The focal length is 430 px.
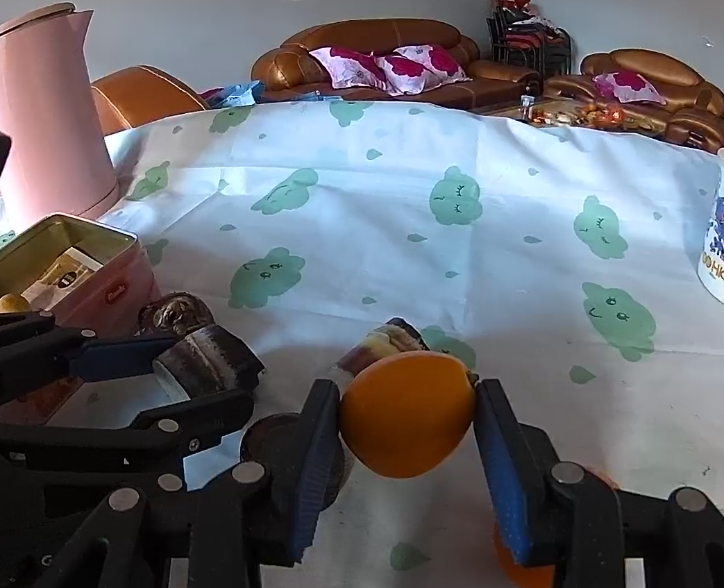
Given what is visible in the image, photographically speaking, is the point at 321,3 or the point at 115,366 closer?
the point at 115,366

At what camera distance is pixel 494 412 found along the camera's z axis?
98 mm

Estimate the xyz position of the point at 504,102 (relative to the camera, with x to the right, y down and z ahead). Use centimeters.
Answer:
(101.8, -139.6, 274.9)

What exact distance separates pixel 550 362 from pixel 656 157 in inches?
9.81

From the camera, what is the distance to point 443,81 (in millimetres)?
2620

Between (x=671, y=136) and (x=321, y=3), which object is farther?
(x=321, y=3)

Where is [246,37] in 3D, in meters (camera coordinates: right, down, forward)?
(-0.783, -1.627, 2.307)

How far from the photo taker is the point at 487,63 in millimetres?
3018

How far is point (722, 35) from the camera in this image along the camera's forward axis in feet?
7.054

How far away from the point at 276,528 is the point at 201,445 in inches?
3.21

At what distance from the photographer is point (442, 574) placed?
0.124 m

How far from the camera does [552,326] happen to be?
0.217 metres

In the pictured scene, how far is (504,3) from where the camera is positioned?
3259 mm

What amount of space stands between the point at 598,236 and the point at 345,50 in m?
2.486

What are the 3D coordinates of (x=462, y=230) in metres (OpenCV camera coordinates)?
(0.074, -0.047, 0.308)

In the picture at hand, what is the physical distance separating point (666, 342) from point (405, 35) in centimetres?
324.5

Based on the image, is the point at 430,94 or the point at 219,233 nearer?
the point at 219,233

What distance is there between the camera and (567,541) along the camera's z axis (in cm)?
5.8

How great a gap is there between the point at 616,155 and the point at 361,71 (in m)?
2.244

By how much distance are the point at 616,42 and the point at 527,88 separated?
1.283m

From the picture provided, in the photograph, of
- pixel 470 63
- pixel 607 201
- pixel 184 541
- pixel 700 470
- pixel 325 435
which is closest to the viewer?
pixel 184 541

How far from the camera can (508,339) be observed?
0.699ft

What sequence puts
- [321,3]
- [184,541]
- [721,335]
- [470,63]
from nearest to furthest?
[184,541], [721,335], [321,3], [470,63]
